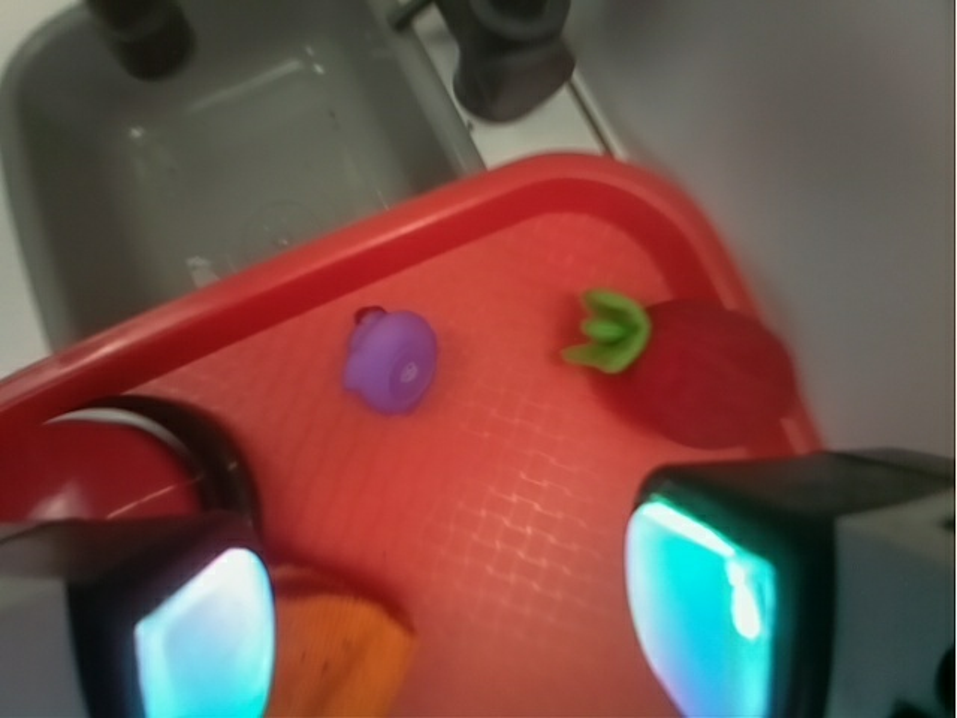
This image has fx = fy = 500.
Looking at this photo, what's the depth of the toy located at 712,382? Tell me briefly.
The toy located at 712,382 has a depth from the camera of 141 mm.
How broad is the toy located at 712,382? Tell me briefly.
The width across the toy located at 712,382 works out to 41 mm.
